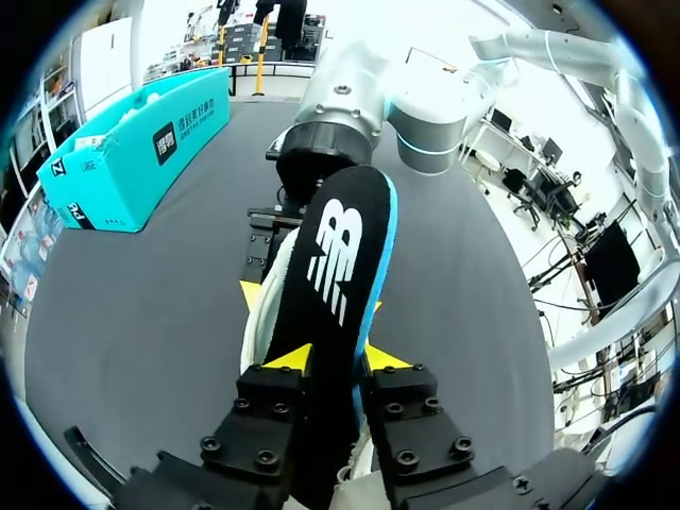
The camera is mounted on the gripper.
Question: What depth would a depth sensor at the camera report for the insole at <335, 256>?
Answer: It's about 4.1 inches away.

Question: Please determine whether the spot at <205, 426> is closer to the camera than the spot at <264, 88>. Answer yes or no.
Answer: Yes

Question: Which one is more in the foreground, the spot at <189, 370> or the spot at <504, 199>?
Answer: I'd say the spot at <189, 370>.

